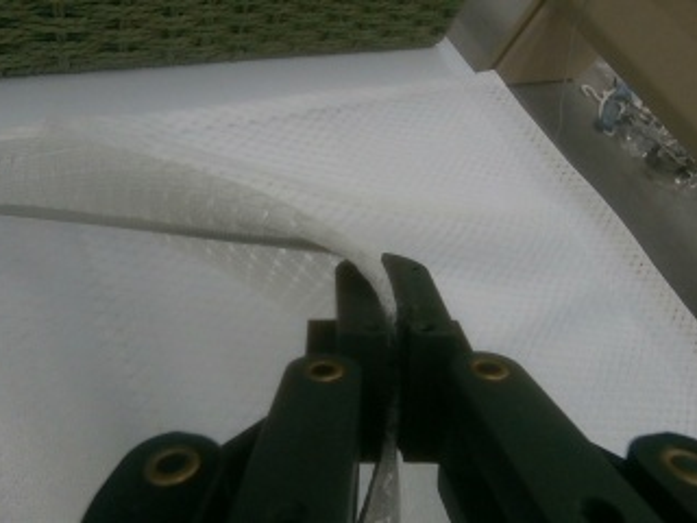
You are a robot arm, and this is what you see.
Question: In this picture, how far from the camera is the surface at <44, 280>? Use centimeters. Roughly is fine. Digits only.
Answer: 19

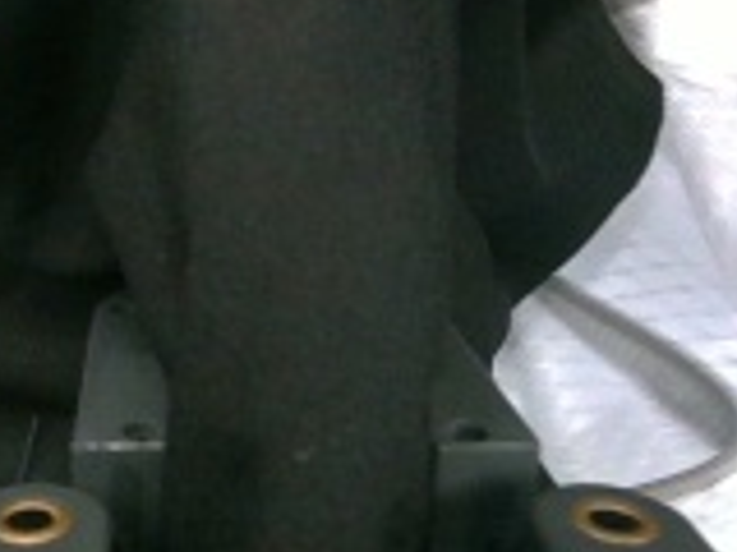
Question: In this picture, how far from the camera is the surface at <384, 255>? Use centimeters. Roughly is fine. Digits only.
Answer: 7

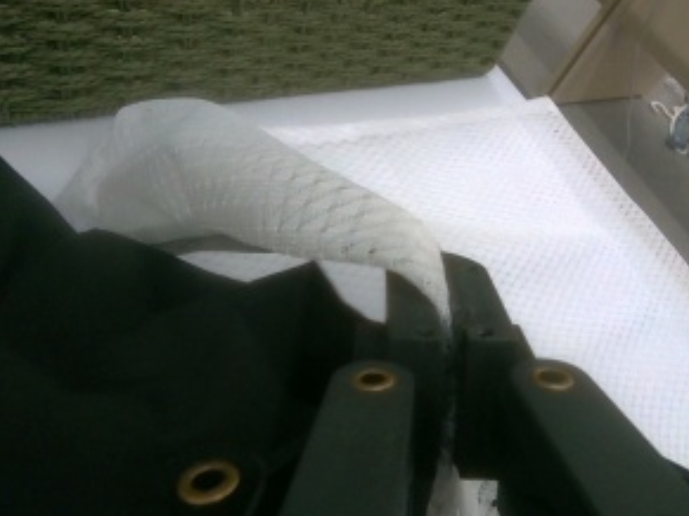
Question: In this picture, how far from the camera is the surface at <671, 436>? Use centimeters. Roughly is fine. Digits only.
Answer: 28

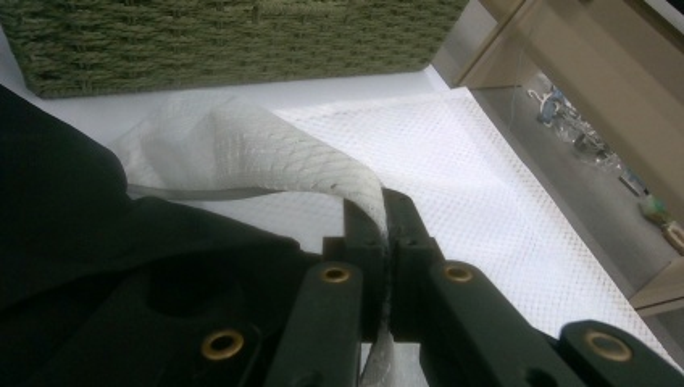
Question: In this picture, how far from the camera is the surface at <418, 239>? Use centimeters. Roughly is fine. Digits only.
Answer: 8

